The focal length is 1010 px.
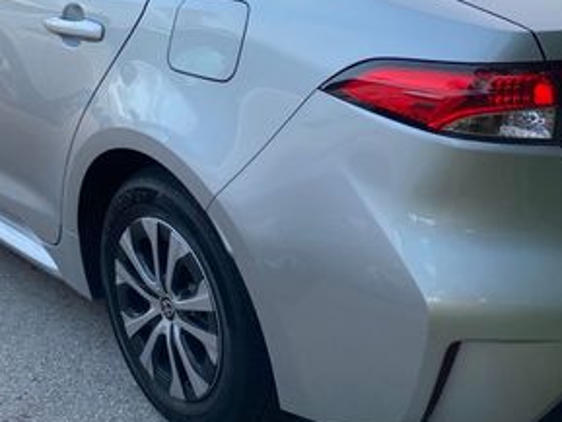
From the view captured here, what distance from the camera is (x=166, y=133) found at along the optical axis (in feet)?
7.83

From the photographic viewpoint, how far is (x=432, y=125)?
190 centimetres

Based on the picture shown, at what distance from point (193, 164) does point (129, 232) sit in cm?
46

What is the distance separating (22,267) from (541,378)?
232 centimetres

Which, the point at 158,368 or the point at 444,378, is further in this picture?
the point at 158,368

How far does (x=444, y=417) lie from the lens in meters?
2.07

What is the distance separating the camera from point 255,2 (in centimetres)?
223

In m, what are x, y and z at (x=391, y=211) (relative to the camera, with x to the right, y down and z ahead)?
(0.21, 0.00, 1.94)

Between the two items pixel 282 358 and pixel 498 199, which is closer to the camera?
pixel 498 199

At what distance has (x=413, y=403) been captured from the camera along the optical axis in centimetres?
207

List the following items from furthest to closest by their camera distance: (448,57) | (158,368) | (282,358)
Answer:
1. (158,368)
2. (282,358)
3. (448,57)

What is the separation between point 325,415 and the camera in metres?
2.27

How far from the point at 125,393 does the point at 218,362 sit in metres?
0.56

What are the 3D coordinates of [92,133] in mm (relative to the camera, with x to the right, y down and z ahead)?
(-490, -205, 2668)

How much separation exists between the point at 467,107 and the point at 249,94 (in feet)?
1.73

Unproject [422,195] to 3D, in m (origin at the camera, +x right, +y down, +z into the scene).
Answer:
(0.27, -0.03, 1.91)

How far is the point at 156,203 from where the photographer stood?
2541mm

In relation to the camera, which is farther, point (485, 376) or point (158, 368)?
point (158, 368)

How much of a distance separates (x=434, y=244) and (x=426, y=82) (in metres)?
0.31

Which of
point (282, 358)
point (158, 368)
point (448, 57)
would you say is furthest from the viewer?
point (158, 368)

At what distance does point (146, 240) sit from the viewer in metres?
2.65

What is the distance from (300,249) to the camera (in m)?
2.11

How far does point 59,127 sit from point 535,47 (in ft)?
4.82
